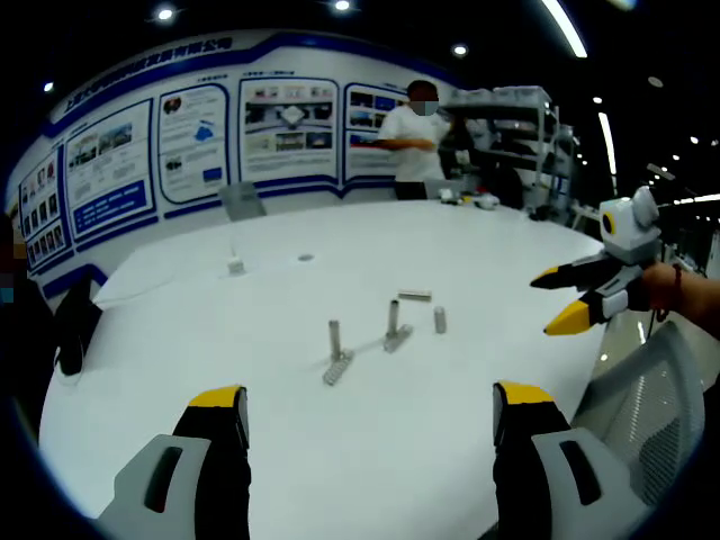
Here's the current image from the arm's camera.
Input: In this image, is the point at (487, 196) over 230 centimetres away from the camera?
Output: no
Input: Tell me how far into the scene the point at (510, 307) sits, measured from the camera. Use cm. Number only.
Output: 38.8
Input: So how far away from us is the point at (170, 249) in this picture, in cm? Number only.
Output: 66.0
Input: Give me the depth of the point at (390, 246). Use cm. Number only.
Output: 65.4
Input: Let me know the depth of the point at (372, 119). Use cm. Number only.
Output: 213.7
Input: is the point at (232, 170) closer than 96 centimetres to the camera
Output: no
